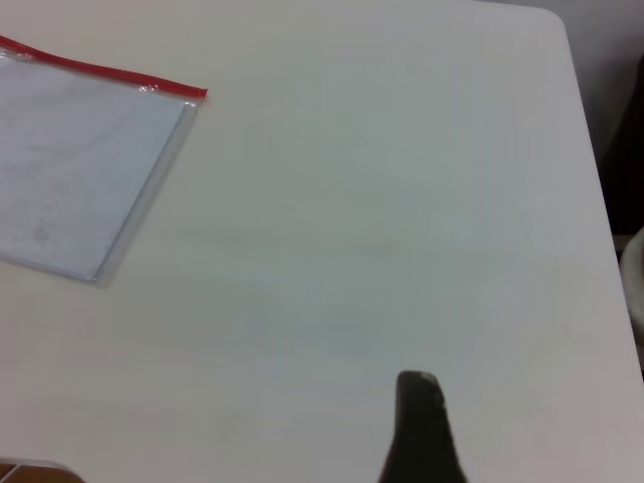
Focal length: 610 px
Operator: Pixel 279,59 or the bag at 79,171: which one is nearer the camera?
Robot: the bag at 79,171
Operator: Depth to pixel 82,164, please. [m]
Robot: 0.578 m
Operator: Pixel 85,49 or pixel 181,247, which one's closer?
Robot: pixel 181,247
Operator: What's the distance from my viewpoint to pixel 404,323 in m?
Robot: 0.512 m
